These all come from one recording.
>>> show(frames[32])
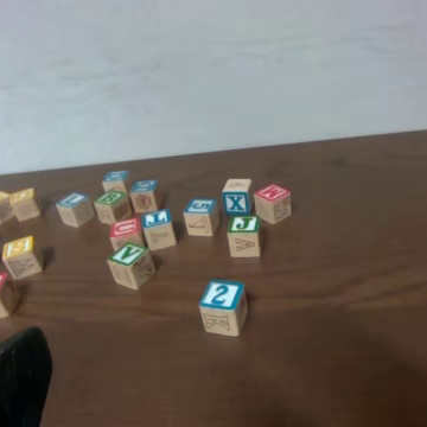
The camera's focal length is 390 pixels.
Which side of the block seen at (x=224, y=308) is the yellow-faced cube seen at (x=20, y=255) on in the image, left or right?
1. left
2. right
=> 1
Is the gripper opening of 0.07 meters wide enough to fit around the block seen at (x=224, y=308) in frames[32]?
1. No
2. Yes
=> 2
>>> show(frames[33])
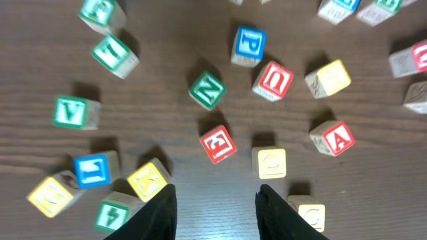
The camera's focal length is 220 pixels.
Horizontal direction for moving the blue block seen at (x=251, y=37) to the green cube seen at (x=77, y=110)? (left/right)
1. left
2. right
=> 1
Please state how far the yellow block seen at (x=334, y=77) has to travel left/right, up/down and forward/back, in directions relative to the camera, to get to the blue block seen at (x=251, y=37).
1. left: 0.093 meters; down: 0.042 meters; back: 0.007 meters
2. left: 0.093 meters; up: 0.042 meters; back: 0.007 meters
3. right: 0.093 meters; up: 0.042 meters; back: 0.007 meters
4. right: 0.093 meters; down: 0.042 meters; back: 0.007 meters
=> 2
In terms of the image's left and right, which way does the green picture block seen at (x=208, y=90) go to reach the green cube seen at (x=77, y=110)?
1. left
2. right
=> 1
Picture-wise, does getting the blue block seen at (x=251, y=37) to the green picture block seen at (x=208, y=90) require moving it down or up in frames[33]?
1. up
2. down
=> 2
